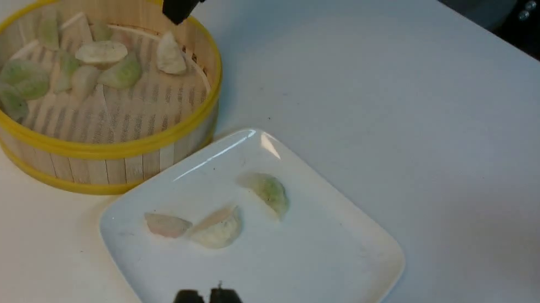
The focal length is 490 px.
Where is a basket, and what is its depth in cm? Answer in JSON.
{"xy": [94, 145], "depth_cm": 47.2}
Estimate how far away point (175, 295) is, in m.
0.457
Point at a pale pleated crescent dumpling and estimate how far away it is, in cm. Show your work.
Location: (215, 233)
Edge pixels: (200, 244), (239, 214)
Span in the image = √((239 - 200)² + (244 - 214)²) = 49 px
Actual span ≈ 5.2 cm
Distance from the camera = focal length · actual span / span in the image = 490 · 5.2 / 49 = 52.0 cm
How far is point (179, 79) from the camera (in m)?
0.594
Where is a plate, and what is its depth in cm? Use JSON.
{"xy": [311, 266], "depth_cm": 48.7}
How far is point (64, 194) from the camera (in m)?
0.520
